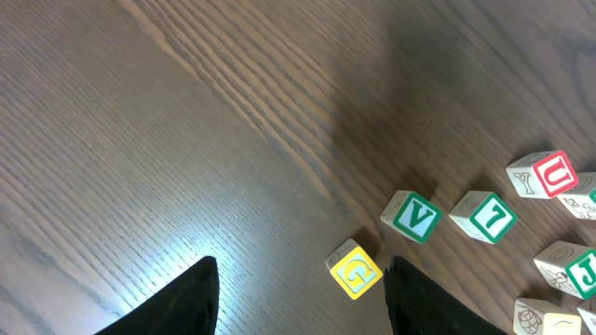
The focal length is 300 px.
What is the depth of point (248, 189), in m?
0.25
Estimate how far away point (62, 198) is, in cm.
24.7
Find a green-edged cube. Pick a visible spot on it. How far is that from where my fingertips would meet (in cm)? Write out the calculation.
Where the fingertips would meet: pixel (297, 274), depth ≈ 9.5 cm
Green-edged cube: pixel (411, 214), depth ≈ 23.0 cm
Ahead = object depth − fingertip depth = 23.0 − 9.5 = 13.5 cm
Right of the fingertips ≈ 8.5 cm
Down from the fingertips ≈ 0.2 cm
Total distance = √(ahead² + right² + down²) = √(13.5² + 8.5² + 0.2²) = 16.0 cm
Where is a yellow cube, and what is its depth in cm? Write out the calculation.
Location: (357, 273)
Edges: (338, 281), (368, 255)
Apparent span = √((368 − 338)² + (281 − 255)²) = 40 px
Actual span ≈ 3.0 cm
Distance from the camera = focal length × actual span ÷ apparent span = 300 × 3.0 ÷ 40 = 22.5 cm
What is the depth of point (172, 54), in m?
0.26
